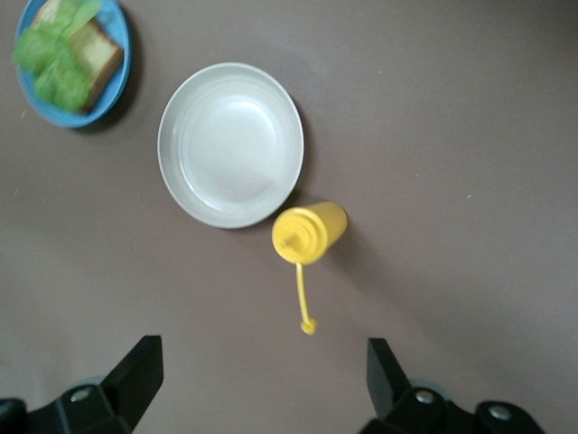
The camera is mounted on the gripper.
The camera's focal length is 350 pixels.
Looking at this frame, should the TCP go left to align with the yellow squeeze bottle?
A: No
B: Yes

A

What is the projected distance from the fingertips to the yellow squeeze bottle along the approach direction?
A: 23 centimeters
B: 12 centimeters
C: 6 centimeters
D: 44 centimeters

B

